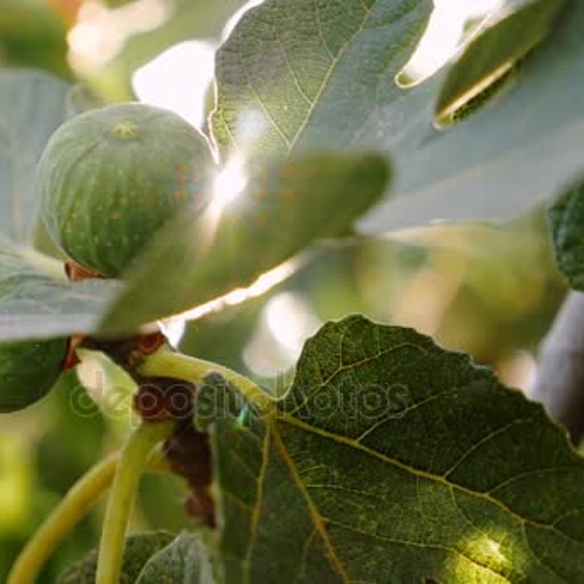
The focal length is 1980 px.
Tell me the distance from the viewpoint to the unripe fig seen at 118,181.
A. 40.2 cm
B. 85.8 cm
A

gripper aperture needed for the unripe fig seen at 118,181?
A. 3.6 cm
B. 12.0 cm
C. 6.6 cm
A

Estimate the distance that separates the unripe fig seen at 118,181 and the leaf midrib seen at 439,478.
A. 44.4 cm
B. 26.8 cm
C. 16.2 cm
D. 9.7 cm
D

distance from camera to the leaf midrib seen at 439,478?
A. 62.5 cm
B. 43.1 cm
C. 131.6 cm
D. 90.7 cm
B

